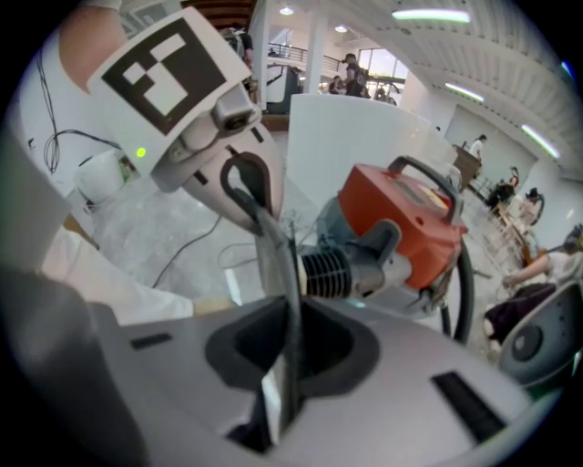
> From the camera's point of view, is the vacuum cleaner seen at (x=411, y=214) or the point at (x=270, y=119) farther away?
the point at (x=270, y=119)
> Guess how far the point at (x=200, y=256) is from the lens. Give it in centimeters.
53.1 centimeters
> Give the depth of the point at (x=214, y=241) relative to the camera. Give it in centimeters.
59.3 centimeters
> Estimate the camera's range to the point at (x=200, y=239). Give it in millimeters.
588 millimeters
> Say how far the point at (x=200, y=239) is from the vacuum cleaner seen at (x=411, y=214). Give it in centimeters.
75.1 centimeters
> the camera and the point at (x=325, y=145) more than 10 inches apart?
yep
